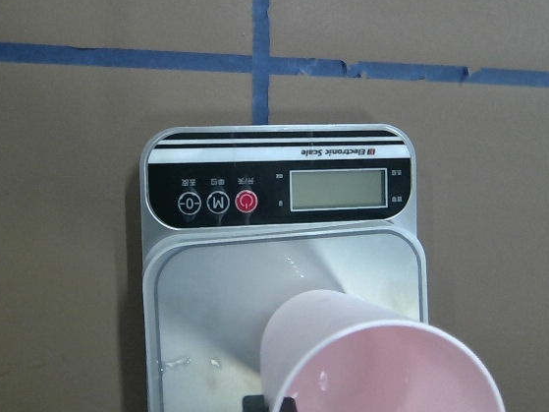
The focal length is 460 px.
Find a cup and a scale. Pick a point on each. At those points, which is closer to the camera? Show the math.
Cup: pixel (375, 365), depth: about 21.7 cm
Scale: pixel (266, 214), depth: about 23.9 cm
Compare the depths: 21.7 < 23.9
Closer: cup
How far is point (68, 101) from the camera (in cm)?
23.9
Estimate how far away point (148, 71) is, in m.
0.245
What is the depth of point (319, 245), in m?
0.231
